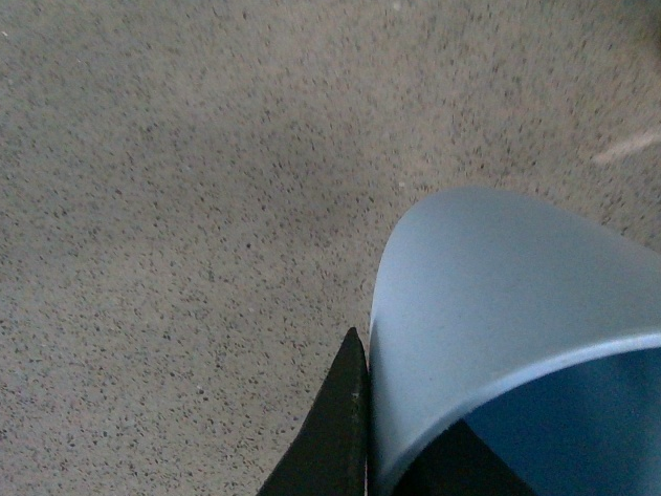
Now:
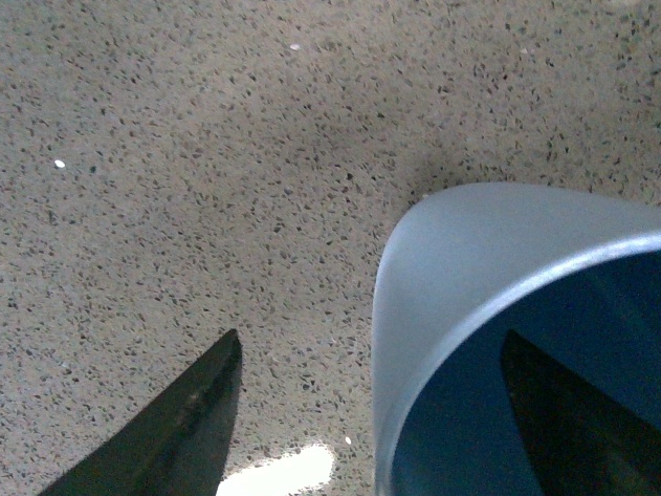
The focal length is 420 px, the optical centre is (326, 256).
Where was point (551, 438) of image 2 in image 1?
on the gripper
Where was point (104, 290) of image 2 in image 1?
[242, 333]
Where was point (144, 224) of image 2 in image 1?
[280, 289]
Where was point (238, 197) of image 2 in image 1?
[350, 278]
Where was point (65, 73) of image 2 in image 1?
[240, 182]
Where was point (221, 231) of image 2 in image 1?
[335, 300]
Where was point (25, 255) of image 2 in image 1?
[187, 301]
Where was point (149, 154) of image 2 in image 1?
[291, 242]
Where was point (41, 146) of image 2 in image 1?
[214, 227]
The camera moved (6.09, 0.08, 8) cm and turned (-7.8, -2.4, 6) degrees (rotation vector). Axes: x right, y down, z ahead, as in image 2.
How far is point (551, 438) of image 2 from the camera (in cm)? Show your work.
In image 1: it moves with the camera, so can't triangulate
Depth ~ 8.0 cm
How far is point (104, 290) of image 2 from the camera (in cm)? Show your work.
In image 1: (242, 333)
Lens distortion: small
Without the rotation = (242, 333) rotated by (7.8, 2.4, -6) degrees = (267, 282)
Parallax in x = 267 - 104 = 163 px
Pixels from centre = 267 - 326 = -59 px
Depth = (focal length * move right - pixels from centre * move ahead) / parallax = (420 * 6.09 - (-59) * 8) / 163 = (2557.8 - (-472)) / 163 = 3029.8 / 163 = 18.6 cm
